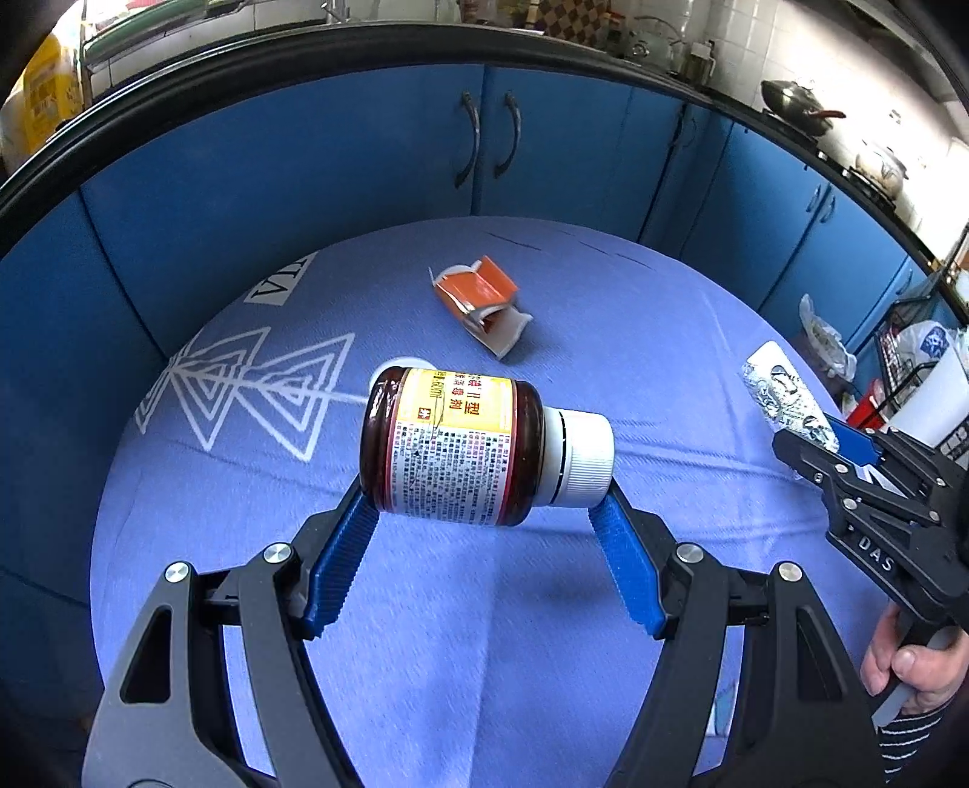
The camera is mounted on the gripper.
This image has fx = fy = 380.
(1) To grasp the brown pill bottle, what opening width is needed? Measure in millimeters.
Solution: Around 39mm across.
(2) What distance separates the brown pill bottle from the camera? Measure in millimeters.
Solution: Close to 88mm.
